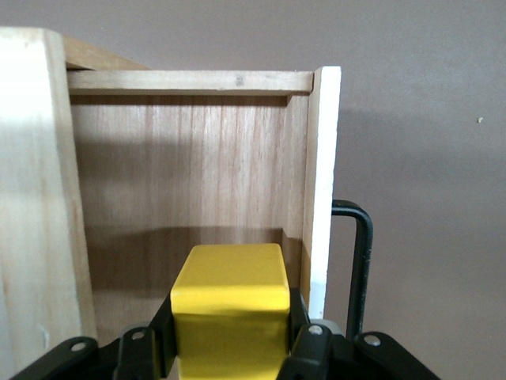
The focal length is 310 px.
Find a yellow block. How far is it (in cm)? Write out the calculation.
Pixel: (231, 292)
Edges: (172, 311), (288, 311)
Size in pixels = 288 - 172 = 116 px
True size ≈ 4.7 cm
Depth = focal length · true size / size in pixels = 310 · 4.7 / 116 = 12.6 cm
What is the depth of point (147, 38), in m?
0.31
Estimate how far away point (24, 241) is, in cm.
13.6
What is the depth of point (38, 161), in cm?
13.1
